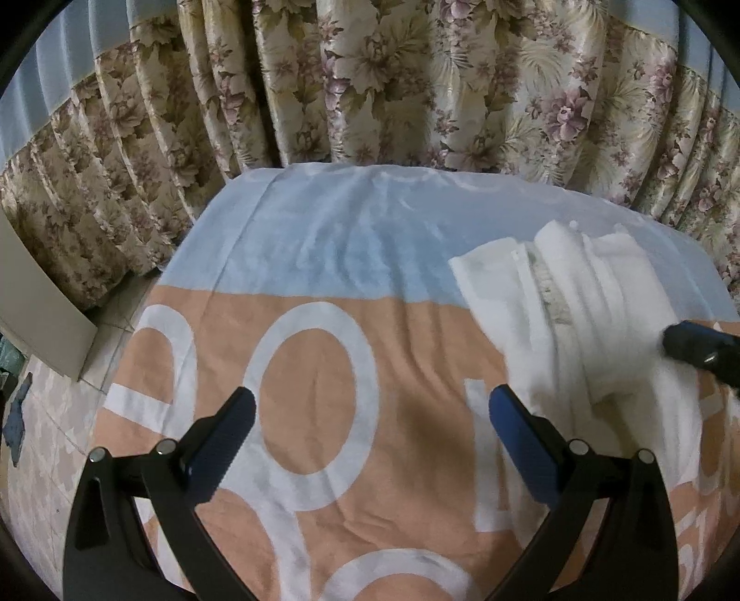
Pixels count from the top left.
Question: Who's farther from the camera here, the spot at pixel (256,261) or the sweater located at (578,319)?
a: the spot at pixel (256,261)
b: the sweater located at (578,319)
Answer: a

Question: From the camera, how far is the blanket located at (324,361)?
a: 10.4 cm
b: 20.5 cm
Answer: b

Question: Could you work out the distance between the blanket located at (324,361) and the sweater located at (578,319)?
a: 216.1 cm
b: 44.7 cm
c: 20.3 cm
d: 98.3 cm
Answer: c

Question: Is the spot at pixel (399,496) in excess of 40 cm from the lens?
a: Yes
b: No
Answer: b

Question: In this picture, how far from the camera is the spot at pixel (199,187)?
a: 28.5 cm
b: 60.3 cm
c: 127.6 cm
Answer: b

